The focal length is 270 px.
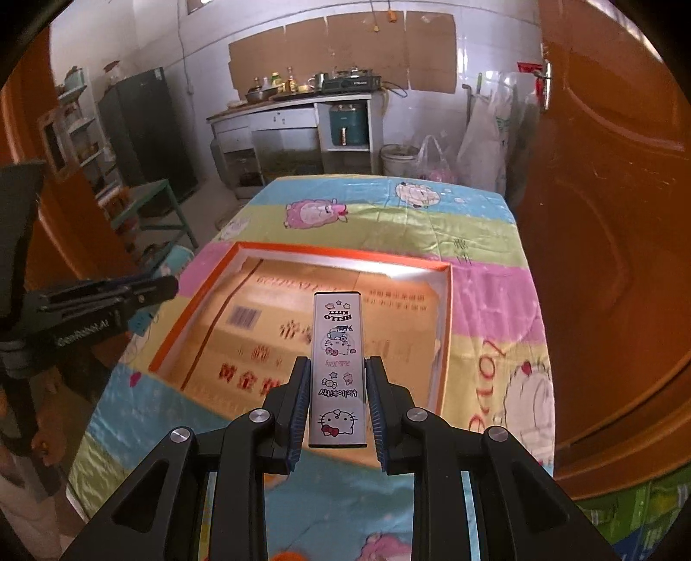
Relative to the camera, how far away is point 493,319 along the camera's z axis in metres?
0.274

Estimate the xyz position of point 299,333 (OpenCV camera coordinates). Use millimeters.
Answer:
(-44, 40, 282)

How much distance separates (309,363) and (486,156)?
4.461ft

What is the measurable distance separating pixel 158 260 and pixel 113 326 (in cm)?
163.0

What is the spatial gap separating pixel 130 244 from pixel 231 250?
189.6 centimetres

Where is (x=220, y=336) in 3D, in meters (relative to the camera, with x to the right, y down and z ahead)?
(-0.143, 0.048, 0.290)

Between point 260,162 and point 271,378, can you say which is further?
point 260,162

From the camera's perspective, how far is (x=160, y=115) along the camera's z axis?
1.635 metres

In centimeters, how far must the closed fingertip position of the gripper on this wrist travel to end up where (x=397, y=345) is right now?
14.5

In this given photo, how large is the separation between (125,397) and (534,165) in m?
1.196

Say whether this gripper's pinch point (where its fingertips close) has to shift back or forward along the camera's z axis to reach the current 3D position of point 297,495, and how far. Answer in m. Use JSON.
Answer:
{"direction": "forward", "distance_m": 0.048}

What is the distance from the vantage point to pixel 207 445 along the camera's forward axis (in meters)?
0.066

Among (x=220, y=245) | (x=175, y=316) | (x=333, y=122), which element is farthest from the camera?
(x=333, y=122)

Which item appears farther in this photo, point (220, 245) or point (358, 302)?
point (220, 245)

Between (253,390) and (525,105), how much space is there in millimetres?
1750

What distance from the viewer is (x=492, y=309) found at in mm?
284

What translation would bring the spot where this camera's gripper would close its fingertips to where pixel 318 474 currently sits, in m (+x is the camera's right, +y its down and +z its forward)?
(-0.020, 0.115, 0.060)

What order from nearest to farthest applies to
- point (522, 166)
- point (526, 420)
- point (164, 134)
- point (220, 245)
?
point (526, 420)
point (220, 245)
point (522, 166)
point (164, 134)

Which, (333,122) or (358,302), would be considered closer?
(358,302)

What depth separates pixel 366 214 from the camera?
439mm

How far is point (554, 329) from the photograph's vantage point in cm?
54.4

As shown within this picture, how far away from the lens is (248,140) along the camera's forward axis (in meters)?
1.570

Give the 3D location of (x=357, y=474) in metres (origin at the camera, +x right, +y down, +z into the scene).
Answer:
(0.014, 0.148, 0.186)

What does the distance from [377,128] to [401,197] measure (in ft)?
4.356

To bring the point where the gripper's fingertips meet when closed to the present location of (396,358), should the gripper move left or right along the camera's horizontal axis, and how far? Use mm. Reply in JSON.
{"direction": "right", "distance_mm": 53}

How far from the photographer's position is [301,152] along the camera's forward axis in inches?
69.79

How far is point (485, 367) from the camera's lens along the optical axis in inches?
9.35
